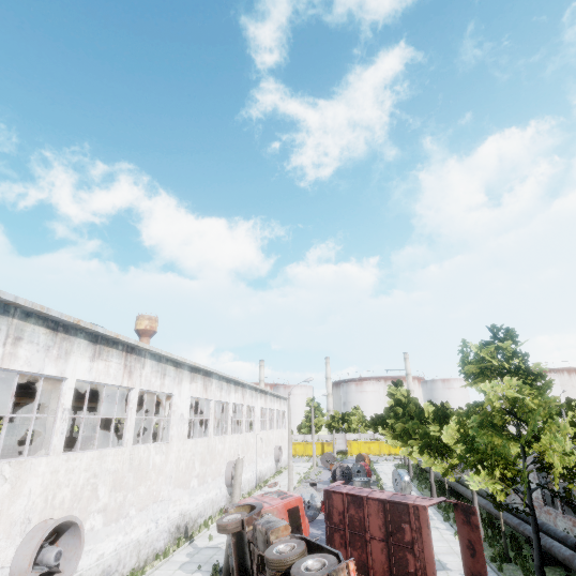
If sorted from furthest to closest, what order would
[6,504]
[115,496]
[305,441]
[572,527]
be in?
[305,441], [572,527], [115,496], [6,504]

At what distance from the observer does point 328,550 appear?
31.1ft

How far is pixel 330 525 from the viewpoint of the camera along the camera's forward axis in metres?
15.6

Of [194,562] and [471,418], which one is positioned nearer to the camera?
[471,418]

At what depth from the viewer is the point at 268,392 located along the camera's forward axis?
1673 inches

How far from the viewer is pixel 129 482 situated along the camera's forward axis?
603 inches

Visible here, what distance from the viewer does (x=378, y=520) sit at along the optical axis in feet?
45.5

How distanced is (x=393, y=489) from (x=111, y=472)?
88.5 feet

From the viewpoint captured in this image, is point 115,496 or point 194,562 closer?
point 115,496

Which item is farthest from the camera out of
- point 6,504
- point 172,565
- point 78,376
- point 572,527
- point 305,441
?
point 305,441

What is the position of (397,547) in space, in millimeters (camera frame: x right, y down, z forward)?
(4363, 10353, 13007)

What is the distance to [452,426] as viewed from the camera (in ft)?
62.9

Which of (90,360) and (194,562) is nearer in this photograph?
(90,360)

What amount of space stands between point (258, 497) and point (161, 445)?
624cm

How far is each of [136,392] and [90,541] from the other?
5.88 metres

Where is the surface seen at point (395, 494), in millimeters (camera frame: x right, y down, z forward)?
(4825, 9285, 14771)

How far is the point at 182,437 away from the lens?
805 inches

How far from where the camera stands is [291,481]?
2948cm

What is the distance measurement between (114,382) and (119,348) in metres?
1.52

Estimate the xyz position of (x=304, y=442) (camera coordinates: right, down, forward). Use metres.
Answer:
(3.29, 30.06, 64.36)

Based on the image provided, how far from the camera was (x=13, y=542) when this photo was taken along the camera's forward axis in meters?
10.1

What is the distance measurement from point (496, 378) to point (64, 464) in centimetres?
1727

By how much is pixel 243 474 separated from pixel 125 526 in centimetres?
1745
